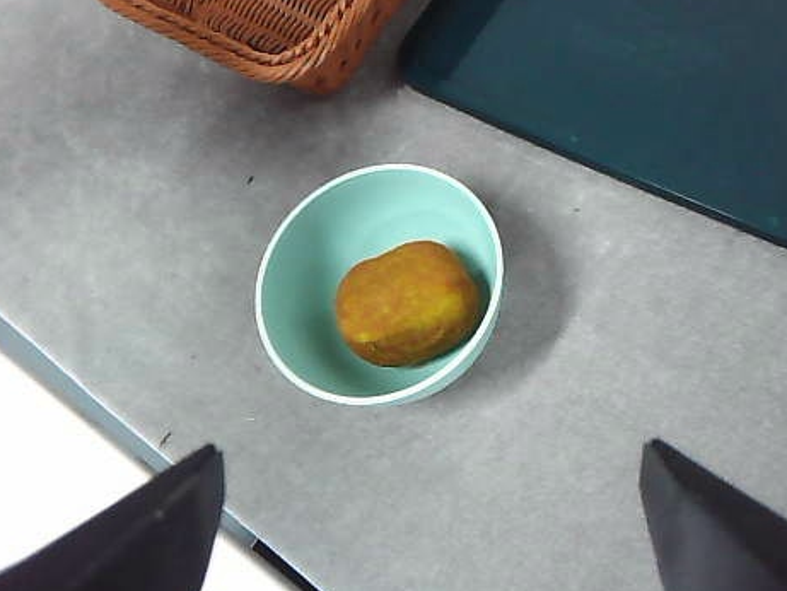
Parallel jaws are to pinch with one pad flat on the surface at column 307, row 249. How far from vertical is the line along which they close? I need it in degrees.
66
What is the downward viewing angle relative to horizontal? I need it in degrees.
62
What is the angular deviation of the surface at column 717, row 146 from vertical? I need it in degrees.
89
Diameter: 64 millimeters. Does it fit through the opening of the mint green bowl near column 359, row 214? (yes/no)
yes
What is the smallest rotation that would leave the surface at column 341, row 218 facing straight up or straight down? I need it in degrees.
65
